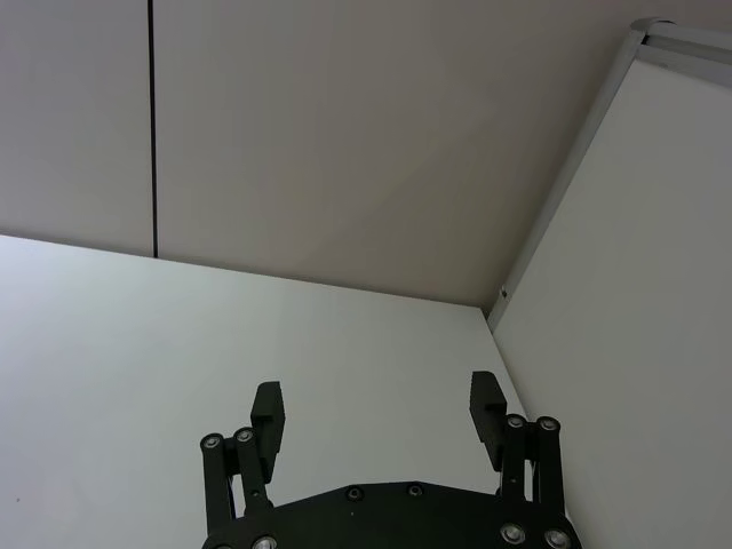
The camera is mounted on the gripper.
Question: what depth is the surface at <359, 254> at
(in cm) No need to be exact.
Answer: 55

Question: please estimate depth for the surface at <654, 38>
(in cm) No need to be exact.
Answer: 37

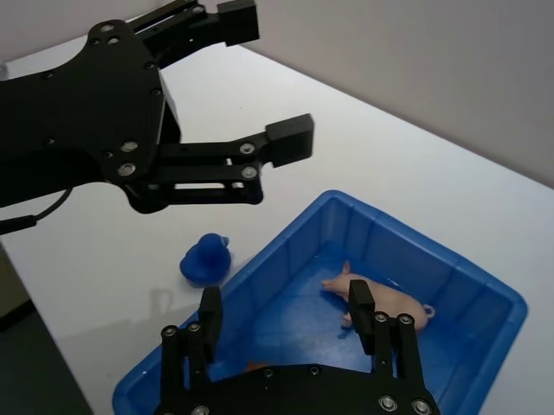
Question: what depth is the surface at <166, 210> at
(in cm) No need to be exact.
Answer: 41

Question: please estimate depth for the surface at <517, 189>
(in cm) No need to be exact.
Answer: 40

